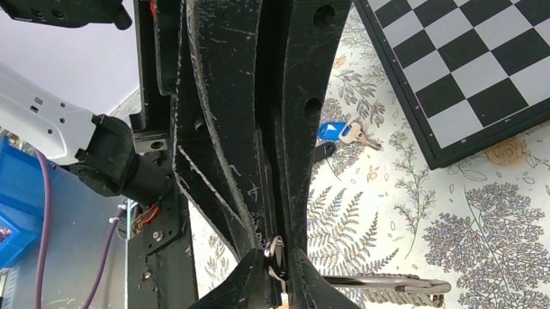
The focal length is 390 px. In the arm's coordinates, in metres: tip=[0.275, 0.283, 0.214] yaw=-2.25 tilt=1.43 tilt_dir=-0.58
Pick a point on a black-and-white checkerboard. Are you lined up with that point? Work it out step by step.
Black-and-white checkerboard: at (522, 59)
Where the gripper would land if it went straight down: (277, 256)
Error right in the picture ≈ 0.125 m
Error up in the picture ≈ 0.208 m
Picture right, in the arm's axes = (cos(yaw), sin(yaw)) = (cos(-2.25), sin(-2.25)) = (-0.628, -0.778)
Picture up, in the arm's axes = (-sin(yaw), cos(yaw)) = (0.778, -0.628)
Move = error right * picture right + error up * picture up = 0.125 * (-0.628, -0.778) + 0.208 * (0.778, -0.628) = (0.083, -0.228) m
New position = tip + move = (0.275, 0.283) + (0.083, -0.228) = (0.358, 0.055) m
Distance to move = sqrt(0.083^2 + (-0.228)^2) = 0.243 m
Lined up (within 0.02 m)? 0.243 >= 0.02, so no
